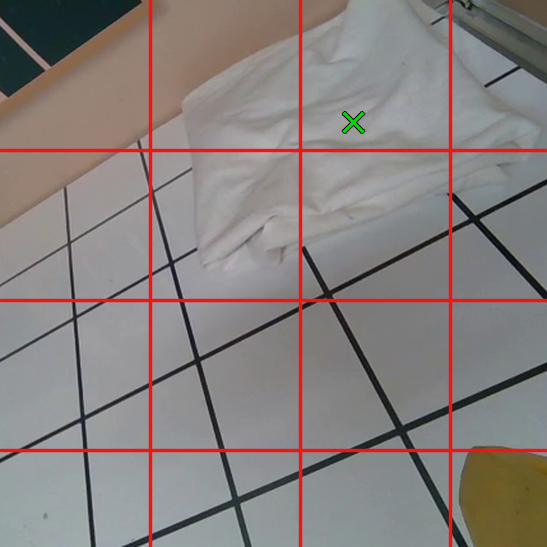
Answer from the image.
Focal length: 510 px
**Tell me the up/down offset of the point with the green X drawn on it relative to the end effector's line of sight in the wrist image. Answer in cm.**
up: 2.0

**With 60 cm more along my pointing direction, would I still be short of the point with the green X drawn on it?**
no

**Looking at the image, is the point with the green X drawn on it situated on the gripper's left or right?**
right

